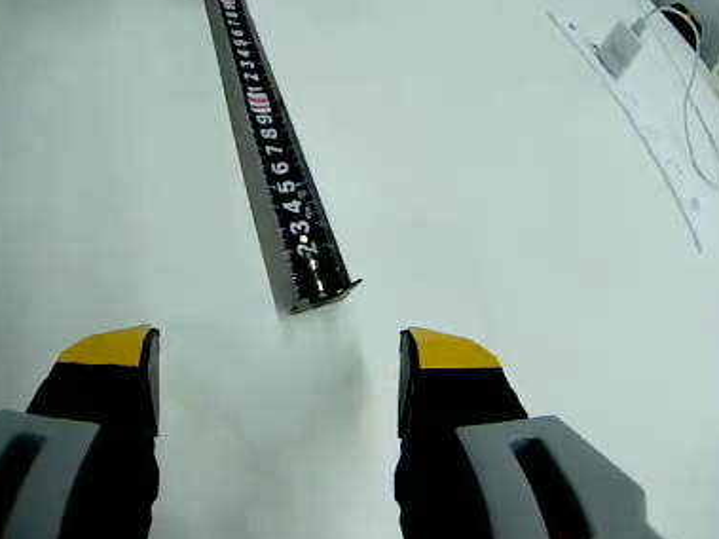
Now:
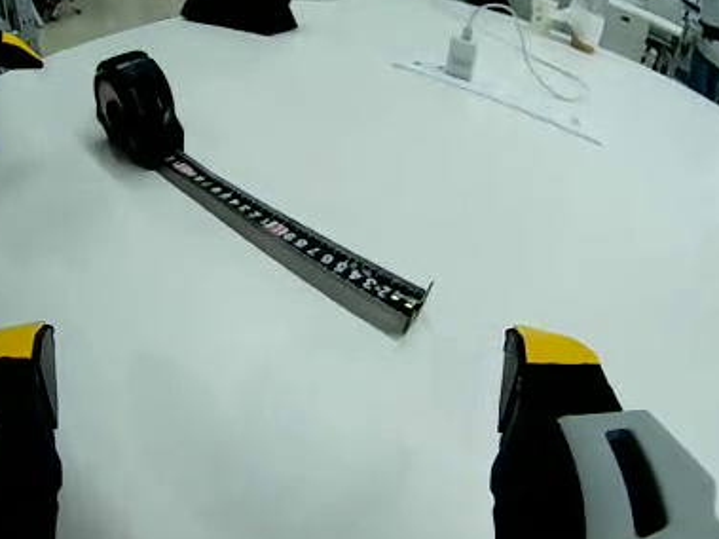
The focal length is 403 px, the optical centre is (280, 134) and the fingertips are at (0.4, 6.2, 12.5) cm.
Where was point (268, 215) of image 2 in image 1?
[265, 84]
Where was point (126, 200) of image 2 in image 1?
[153, 8]
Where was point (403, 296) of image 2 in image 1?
[322, 270]
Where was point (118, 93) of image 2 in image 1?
out of view
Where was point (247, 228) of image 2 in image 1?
[234, 89]
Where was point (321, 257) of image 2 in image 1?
[275, 161]
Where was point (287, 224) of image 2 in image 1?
[273, 104]
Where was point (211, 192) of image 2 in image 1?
[230, 33]
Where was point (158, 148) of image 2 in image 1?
out of view
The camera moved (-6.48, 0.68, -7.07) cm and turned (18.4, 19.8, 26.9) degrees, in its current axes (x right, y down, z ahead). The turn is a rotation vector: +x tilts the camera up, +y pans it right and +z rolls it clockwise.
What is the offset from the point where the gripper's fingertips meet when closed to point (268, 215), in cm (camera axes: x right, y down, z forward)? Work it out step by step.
In image 1: (265, 84)
Lens distortion: small
Corrected for the turn = (265, 84) rotated by (-18.4, -19.8, -26.9) degrees = (129, 261)
Disparity in x = 129 - 268 = -139 px
Pixels from centre = 129 - 280 = -151 px
Depth = (focal length * move right - pixels from centre * move ahead) / disparity = (403 * (-6.48) - (-151) * (-7.07)) / (-139) = (-2611.44 - 1067.57) / (-139) = -3679.01 / (-139) = 26.5 cm
Right of the camera = (x - centre x) * depth / focal length = (268 - 280) * 26.5 / 403 = -0.8 cm
Down from the camera = (y - centre y) * depth / focal length = (215 - 134) * 26.5 / 403 = 5.3 cm
From the fingertips = (right, down, depth) - fingertips = (-0.8, 5.3, 26.5) - (0.4, 6.2, 12.5) = (-1.2, -0.9, 14.0) cm
If I closed now, would that point be between the fingertips? no
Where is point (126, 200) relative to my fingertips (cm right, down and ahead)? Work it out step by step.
In image 1: (153, 8)
Lens distortion: small
Corrected for the turn = (153, 8) rotated by (-18.4, -19.8, -26.9) degrees = (-40, 246)
Disparity in x = -40 - 126 = -166 px
Pixels from centre = -40 - 280 = -320 px
Depth = (focal length * move right - pixels from centre * move ahead) / disparity = (403 * (-6.48) - (-320) * (-7.07)) / (-166) = (-2611.44 - 2262.4) / (-166) = -4873.84 / (-166) = 29.4 cm
Right of the camera: about -11.9 cm
Down from the camera: about 5.1 cm
From the fingertips = (right, down, depth) - fingertips = (-11.9, 5.1, 29.4) - (0.4, 6.2, 12.5) = (-12.3, -1.1, 16.9) cm
If I closed now, would that point be between the fingertips? no
